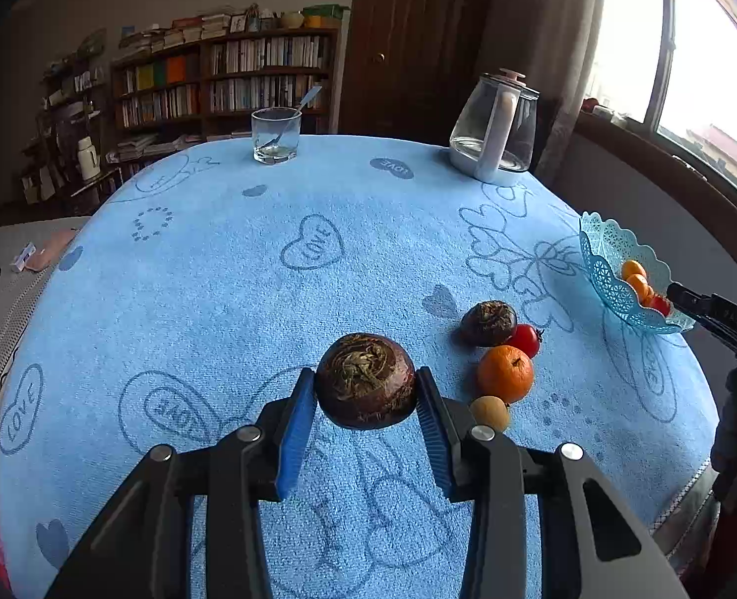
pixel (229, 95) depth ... 144.8 centimeters
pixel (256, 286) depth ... 23.1 centimeters
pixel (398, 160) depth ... 46.5 centimeters
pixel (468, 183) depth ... 43.9 centimeters
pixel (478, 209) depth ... 37.3 centimeters
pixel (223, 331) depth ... 19.7 centimeters
